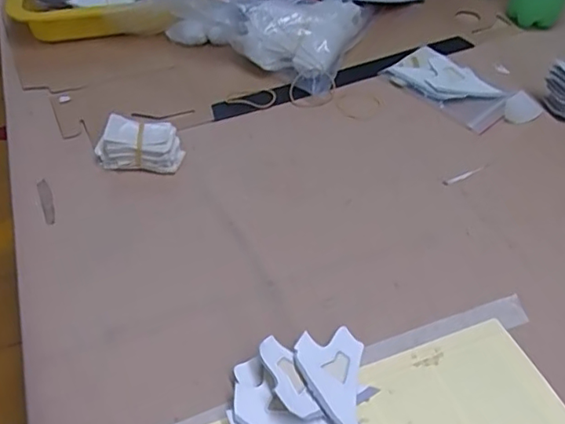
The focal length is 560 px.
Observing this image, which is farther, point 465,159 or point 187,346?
point 465,159

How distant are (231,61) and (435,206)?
0.924ft

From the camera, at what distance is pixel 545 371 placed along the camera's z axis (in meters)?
0.373

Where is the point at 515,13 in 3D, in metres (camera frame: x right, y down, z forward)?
(0.275, -0.234, 0.665)

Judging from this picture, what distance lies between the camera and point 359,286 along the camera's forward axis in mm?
422

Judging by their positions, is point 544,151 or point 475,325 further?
point 544,151

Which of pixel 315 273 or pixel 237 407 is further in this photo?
pixel 315 273

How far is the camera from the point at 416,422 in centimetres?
35.2

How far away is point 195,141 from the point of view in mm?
537

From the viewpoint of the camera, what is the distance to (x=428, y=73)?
23.07 inches

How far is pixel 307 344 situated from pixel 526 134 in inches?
12.59

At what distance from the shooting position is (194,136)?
545mm

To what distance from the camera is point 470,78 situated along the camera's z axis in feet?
1.921

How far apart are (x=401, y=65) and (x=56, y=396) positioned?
453mm

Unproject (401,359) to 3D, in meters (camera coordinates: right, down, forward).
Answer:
(0.081, 0.100, 0.383)

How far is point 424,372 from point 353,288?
3.17 inches

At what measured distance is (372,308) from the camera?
1.342 ft

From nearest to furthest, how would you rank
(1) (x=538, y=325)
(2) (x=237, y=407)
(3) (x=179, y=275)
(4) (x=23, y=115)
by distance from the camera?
1. (2) (x=237, y=407)
2. (1) (x=538, y=325)
3. (3) (x=179, y=275)
4. (4) (x=23, y=115)

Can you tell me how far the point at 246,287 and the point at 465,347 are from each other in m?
0.163

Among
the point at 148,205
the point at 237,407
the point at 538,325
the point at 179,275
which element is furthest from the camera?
the point at 148,205

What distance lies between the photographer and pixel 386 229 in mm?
461

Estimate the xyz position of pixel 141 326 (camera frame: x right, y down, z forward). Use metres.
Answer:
(-0.103, 0.083, 0.409)

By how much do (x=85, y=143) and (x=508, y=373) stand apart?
1.369 feet
